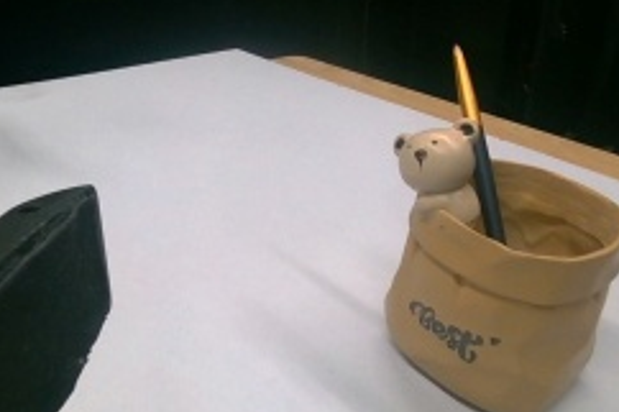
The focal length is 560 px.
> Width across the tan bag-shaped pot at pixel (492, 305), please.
I'd put it at 7.3cm.
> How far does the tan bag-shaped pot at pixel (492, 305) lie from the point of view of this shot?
Looks like 19.1cm.
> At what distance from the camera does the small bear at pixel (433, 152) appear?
Estimated at 19.6cm.
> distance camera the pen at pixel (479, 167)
It's 21.3cm away.
